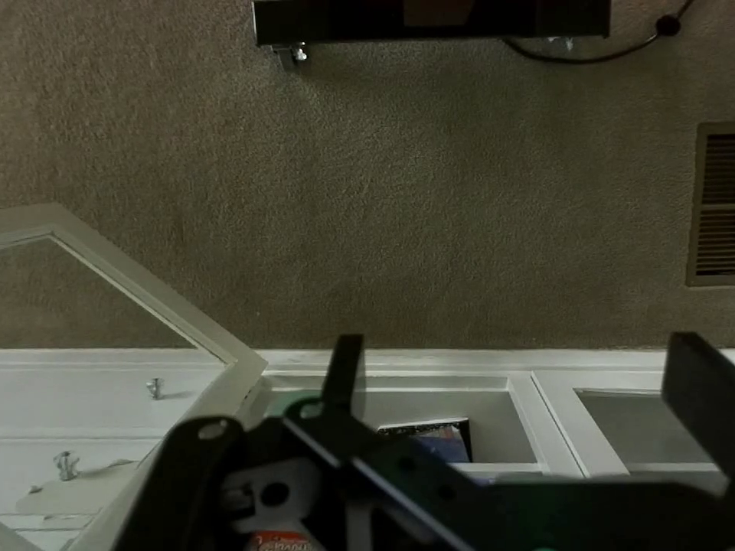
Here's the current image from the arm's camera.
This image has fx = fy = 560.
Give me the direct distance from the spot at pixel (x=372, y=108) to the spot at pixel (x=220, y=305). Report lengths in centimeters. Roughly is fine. Around 50 centimeters, point to point.
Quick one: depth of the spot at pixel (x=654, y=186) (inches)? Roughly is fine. Roughly 41 inches from the viewpoint.
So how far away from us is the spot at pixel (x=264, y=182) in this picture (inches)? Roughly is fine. I'd estimate 43 inches.
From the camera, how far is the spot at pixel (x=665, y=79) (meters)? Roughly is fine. 0.98 meters or so.
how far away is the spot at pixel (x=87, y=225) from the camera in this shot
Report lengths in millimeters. Looks like 1090 millimeters.
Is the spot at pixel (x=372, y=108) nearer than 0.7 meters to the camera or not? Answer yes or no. No.
